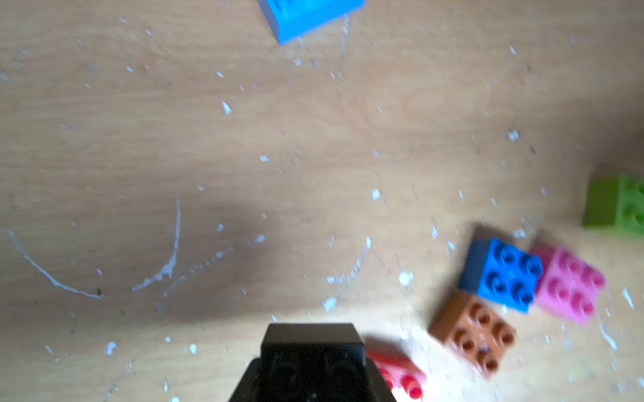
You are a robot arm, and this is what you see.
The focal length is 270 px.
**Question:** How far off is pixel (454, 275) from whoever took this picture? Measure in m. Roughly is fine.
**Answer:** 0.18 m

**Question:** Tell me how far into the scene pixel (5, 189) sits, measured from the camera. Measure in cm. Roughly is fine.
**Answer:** 15 cm

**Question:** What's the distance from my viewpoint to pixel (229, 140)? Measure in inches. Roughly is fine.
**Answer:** 7 in

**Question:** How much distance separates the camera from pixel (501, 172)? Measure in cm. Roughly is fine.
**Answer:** 19 cm

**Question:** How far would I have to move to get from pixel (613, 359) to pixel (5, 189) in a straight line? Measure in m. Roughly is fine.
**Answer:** 0.39 m

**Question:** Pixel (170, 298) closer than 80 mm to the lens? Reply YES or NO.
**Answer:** NO

